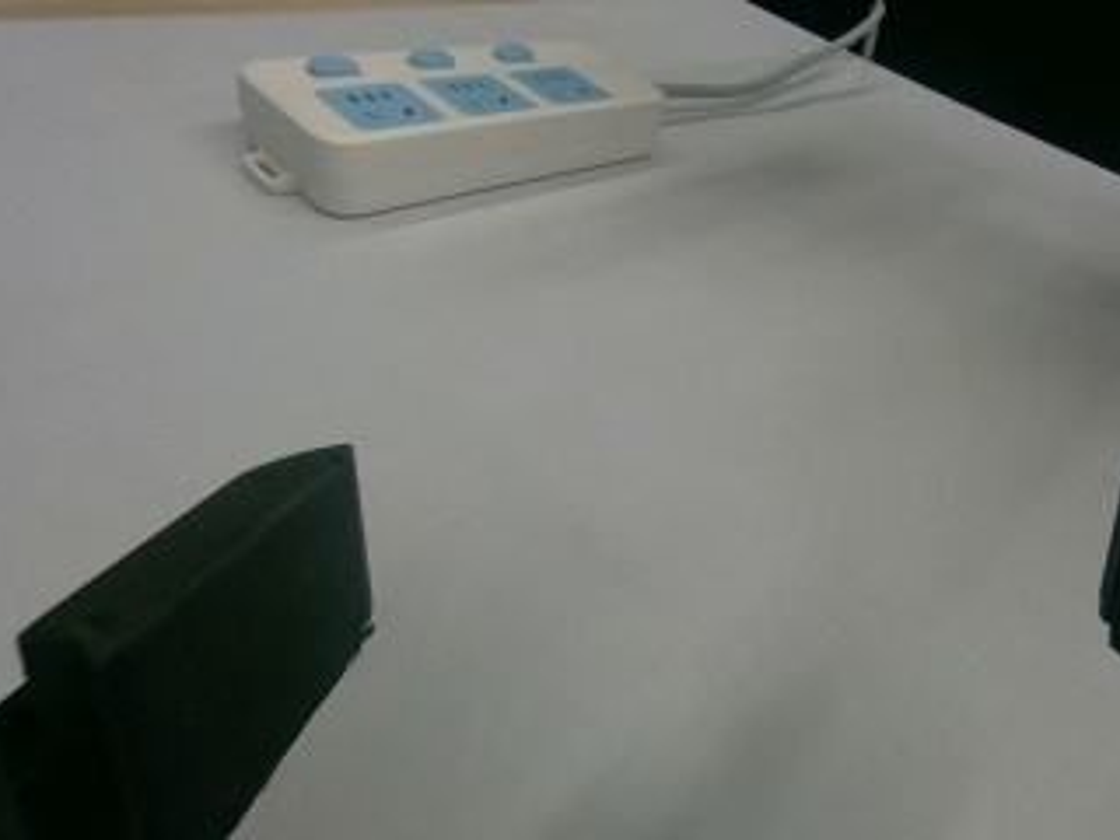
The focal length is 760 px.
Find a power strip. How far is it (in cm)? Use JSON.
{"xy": [383, 131], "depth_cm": 25.6}
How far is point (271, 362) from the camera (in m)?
0.208
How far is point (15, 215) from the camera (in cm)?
22.6
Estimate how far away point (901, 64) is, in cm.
62.5
